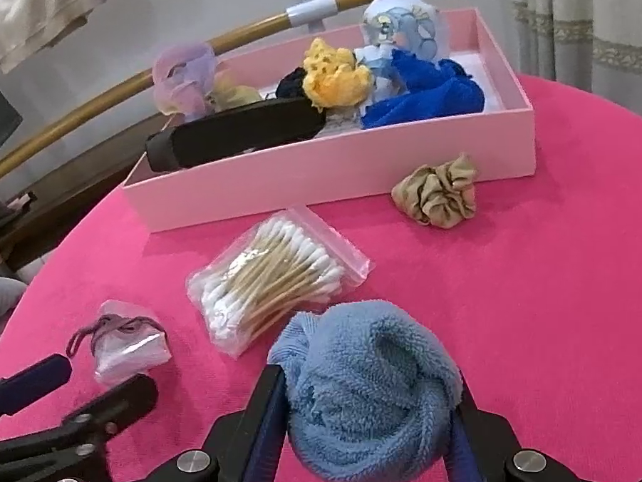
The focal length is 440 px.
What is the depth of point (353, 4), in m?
1.021
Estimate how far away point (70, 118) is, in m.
0.998
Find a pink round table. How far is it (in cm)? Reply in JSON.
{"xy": [613, 344], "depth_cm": 17.2}
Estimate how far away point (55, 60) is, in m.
1.128
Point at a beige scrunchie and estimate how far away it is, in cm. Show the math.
Location: (435, 190)
Edges: (428, 166), (447, 229)
Apparent size = sqrt((447 - 428)**2 + (229 - 166)**2) = 66 px
True size ~ 3.7 cm
Depth = focal length * true size / apparent size = 440 * 3.7 / 66 = 24.7 cm
